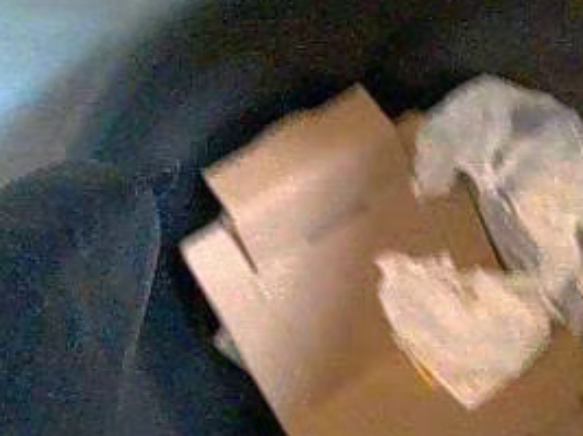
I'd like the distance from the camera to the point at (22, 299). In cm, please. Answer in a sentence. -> The scene depth at the point at (22, 299) is 7.4 cm.
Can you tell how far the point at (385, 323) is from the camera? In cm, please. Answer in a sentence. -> The distance between the lens and the point at (385, 323) is 51.8 cm.
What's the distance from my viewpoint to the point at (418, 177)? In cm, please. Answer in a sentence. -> From the lens, the point at (418, 177) is about 50.7 cm away.
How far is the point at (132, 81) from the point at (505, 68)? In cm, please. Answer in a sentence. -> Taking depth into account, the point at (132, 81) and the point at (505, 68) are 18.2 cm apart.
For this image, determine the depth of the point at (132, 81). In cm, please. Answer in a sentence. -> The point at (132, 81) has a depth from the camera of 43.9 cm.
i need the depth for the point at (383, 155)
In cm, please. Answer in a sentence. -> The estimated depth of the point at (383, 155) from the camera is 50.0 cm.
